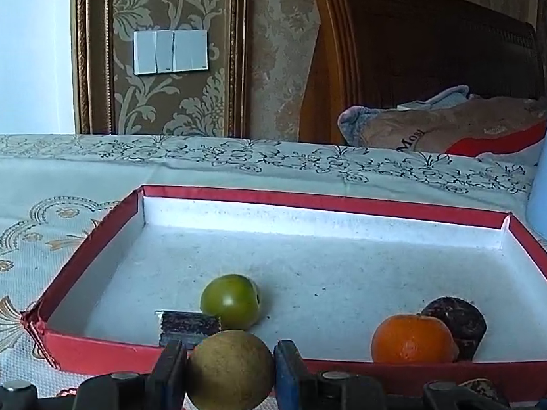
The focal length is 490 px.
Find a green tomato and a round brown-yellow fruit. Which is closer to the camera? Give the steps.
Green tomato: pixel (233, 296), depth ≈ 27.2 cm
Round brown-yellow fruit: pixel (229, 379), depth ≈ 13.5 cm
Compare the depths: 13.5 < 27.2
Answer: round brown-yellow fruit
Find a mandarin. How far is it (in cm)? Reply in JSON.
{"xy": [407, 338], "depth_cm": 22.6}
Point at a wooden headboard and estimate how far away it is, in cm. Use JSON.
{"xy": [393, 41], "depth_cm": 131.3}
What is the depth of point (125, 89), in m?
0.944
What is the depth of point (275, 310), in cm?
30.5
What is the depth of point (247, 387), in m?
0.136
